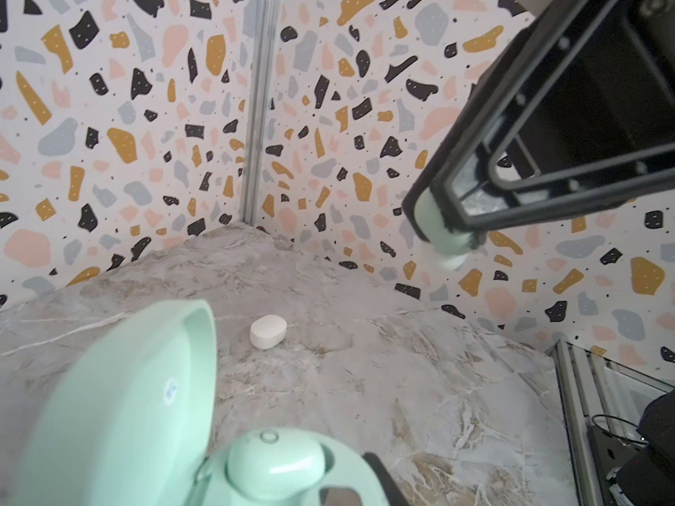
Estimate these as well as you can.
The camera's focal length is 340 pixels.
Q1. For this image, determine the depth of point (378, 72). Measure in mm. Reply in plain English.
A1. From the viewpoint of this photo, point (378, 72) is 704 millimeters away.

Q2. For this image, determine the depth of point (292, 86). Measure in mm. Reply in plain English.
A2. From the viewpoint of this photo, point (292, 86) is 766 millimeters away.

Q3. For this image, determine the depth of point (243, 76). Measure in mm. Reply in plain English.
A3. From the viewpoint of this photo, point (243, 76) is 731 millimeters away.

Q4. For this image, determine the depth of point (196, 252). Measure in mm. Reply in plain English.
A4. From the viewpoint of this photo, point (196, 252) is 648 millimeters away.

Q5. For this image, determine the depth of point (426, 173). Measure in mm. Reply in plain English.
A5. From the viewpoint of this photo, point (426, 173) is 113 millimeters away.

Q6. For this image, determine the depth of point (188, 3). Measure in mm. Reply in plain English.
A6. From the viewpoint of this photo, point (188, 3) is 559 millimeters away.

